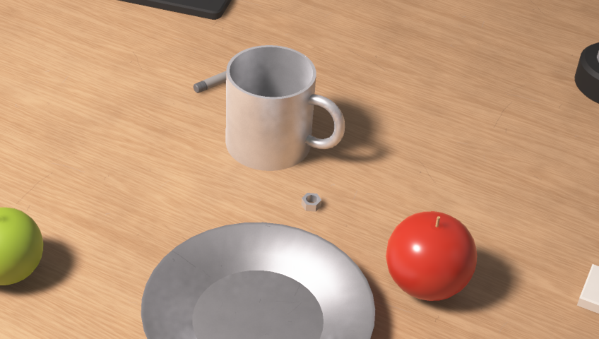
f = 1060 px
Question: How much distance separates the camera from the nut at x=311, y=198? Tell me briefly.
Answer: Maybe 99.3 centimetres.

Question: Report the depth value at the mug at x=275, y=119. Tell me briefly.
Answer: The camera is 98.3 centimetres from the mug at x=275, y=119.

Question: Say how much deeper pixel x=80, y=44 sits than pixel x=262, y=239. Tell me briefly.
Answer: Roughly 23.0 centimetres farther from the camera.

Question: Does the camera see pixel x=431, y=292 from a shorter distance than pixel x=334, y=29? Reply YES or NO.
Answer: YES

